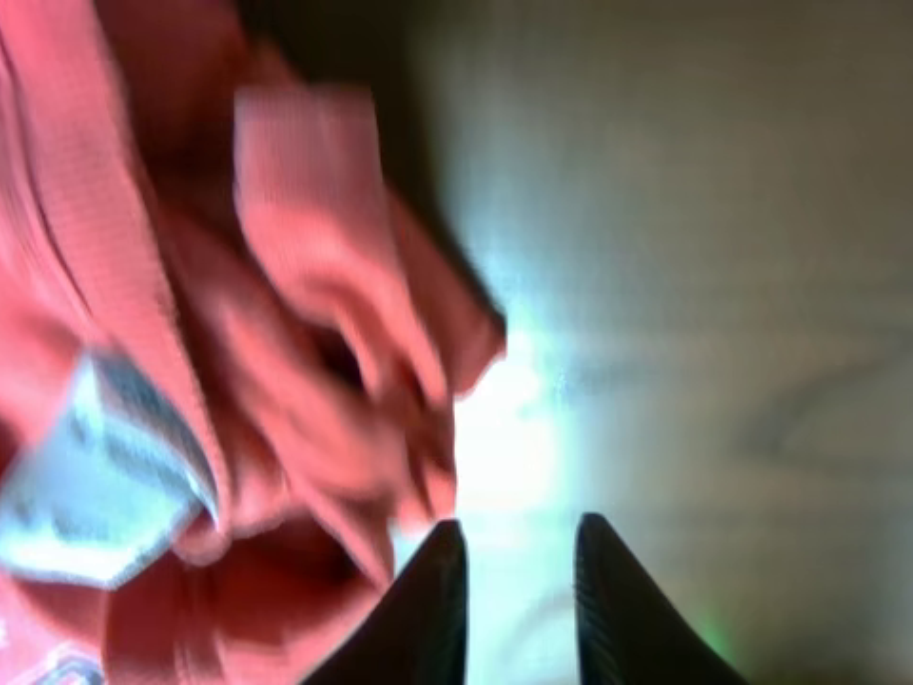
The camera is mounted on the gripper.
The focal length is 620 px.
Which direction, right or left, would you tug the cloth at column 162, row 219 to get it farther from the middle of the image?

Left.

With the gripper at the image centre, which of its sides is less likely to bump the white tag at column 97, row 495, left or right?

Right.

